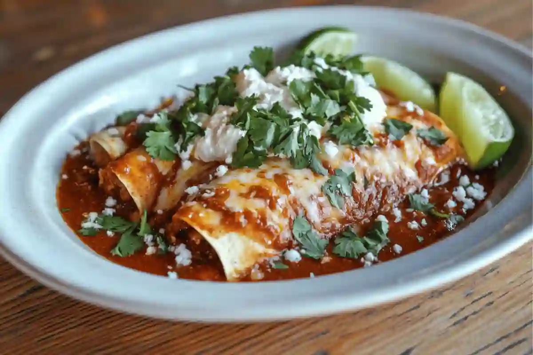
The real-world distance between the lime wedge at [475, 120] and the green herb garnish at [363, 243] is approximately 10 cm.
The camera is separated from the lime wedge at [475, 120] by 42 cm.
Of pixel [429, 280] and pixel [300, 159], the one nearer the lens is pixel [429, 280].
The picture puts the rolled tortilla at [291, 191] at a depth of 36 cm.
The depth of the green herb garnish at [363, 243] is 36 cm.
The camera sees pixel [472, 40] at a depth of 46 cm.
